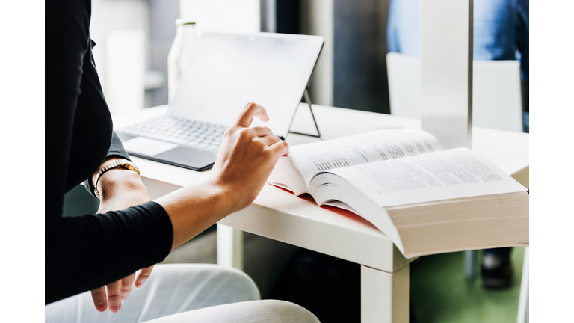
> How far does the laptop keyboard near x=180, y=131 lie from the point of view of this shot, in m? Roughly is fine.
approximately 1.3 m
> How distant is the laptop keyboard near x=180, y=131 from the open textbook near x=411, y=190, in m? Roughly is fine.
approximately 0.5 m
